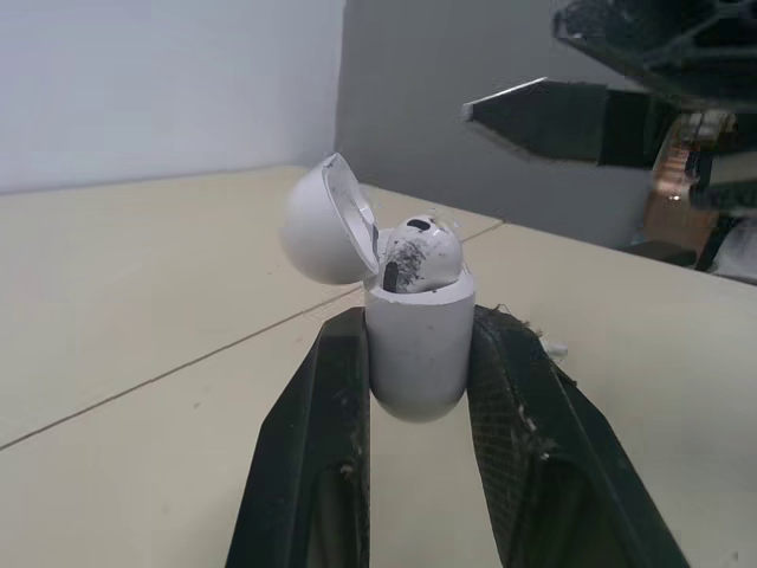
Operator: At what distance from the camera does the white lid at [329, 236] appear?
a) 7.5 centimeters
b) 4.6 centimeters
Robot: a)
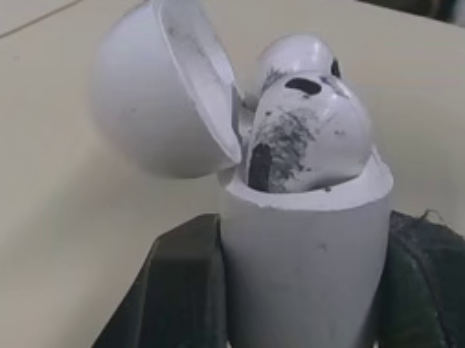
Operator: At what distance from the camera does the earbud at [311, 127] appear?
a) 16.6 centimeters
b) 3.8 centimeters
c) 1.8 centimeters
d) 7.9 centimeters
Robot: d)
